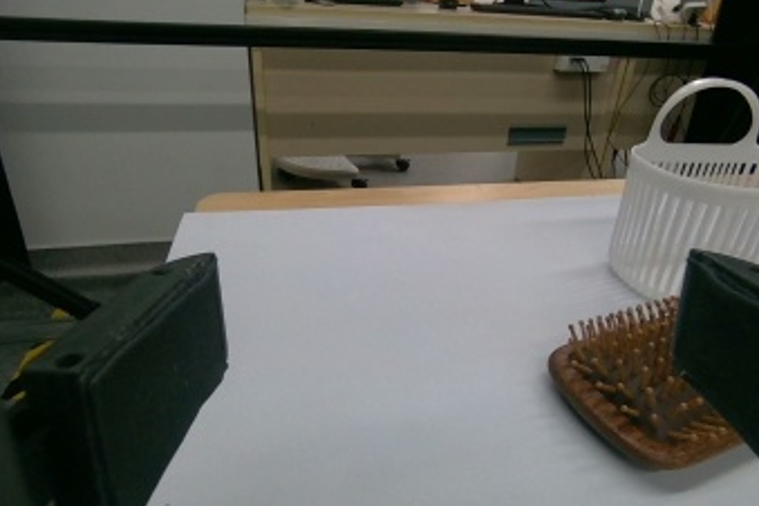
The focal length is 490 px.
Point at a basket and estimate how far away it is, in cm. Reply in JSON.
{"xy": [739, 200], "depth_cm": 28.4}
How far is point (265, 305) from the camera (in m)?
0.313
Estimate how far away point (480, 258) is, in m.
0.384
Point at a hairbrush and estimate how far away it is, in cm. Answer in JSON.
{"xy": [625, 392], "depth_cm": 23.2}
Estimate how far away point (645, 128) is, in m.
1.686
